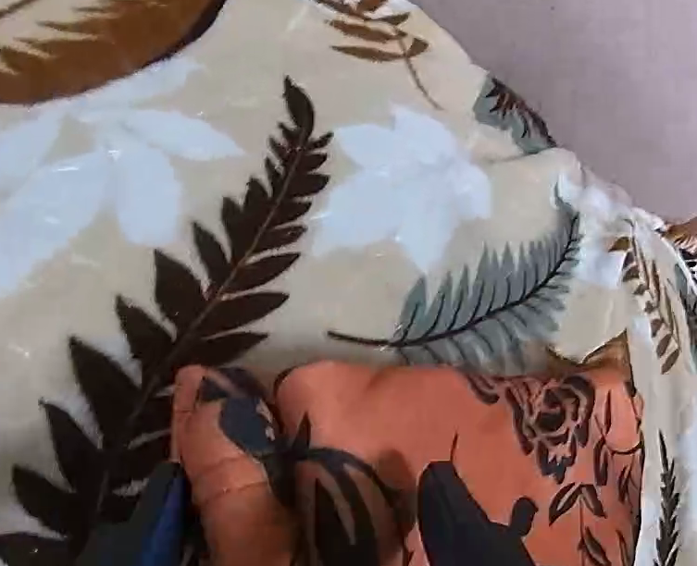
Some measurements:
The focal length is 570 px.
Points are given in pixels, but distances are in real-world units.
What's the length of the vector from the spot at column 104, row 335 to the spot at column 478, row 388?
11.7 cm
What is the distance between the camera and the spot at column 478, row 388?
18.0 cm
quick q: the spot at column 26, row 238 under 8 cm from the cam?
no
